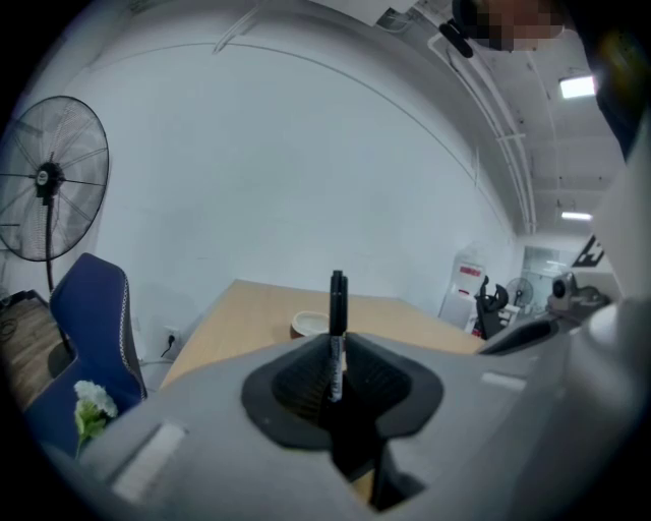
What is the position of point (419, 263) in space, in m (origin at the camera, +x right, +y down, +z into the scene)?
(0.657, 0.026, 1.063)

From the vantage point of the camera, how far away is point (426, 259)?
1093 mm

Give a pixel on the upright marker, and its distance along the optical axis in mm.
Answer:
(337,306), 114 mm

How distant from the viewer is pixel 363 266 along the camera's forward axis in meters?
0.877

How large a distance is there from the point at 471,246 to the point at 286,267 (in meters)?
1.622

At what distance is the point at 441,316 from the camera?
1.275 meters

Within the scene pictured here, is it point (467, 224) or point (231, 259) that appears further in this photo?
point (467, 224)

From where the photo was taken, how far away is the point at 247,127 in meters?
0.544

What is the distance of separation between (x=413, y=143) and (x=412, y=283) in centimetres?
105.3

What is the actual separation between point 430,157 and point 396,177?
0.511m

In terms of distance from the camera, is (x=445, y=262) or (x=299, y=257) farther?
(x=445, y=262)

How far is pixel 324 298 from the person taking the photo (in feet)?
2.272

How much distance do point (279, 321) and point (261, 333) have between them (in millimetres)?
82

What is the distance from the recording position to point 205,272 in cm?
58.4

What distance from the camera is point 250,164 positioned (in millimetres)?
587

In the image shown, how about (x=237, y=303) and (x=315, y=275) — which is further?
(x=315, y=275)

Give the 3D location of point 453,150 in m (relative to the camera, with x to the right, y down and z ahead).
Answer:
(1.229, -1.113, 1.115)

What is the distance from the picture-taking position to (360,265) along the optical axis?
868 millimetres
